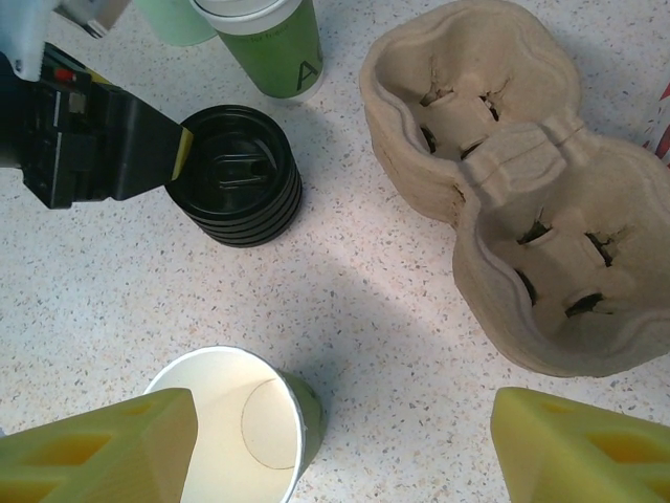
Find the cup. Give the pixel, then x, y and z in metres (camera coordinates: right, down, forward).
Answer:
(274, 52), at (-0.046, -0.151, 0.303)

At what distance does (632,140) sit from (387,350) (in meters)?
0.24

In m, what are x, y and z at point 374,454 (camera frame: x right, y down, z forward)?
(0.025, 0.133, 0.274)

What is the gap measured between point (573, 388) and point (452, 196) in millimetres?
151

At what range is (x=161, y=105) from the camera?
0.40m

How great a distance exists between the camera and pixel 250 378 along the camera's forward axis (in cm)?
27.7

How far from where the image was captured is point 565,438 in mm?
66

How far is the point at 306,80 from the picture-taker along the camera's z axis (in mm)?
345

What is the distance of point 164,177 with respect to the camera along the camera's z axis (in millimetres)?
261

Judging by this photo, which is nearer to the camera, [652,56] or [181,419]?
[181,419]

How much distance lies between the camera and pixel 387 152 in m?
0.25

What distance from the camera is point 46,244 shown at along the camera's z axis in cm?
38.0

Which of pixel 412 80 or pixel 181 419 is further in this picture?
pixel 412 80

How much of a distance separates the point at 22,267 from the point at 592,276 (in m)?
0.46

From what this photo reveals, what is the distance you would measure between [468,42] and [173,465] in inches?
10.39

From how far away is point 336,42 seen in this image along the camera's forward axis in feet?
1.26

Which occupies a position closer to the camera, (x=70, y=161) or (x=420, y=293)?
(x=70, y=161)

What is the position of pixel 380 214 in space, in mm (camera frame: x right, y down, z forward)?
(35, -33, 324)

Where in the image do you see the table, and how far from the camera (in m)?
[345,419], 0.284 m
